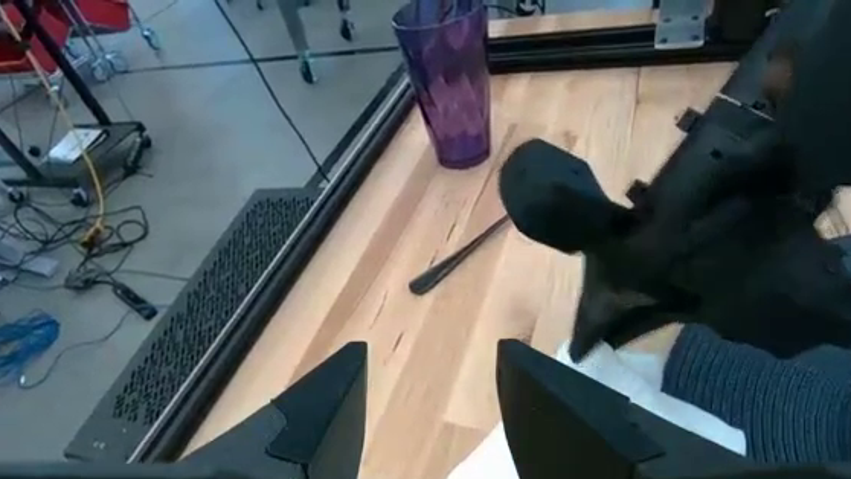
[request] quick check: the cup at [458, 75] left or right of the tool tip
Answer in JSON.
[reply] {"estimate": "right"}
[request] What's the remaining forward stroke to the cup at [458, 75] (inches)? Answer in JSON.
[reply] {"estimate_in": 15.4}
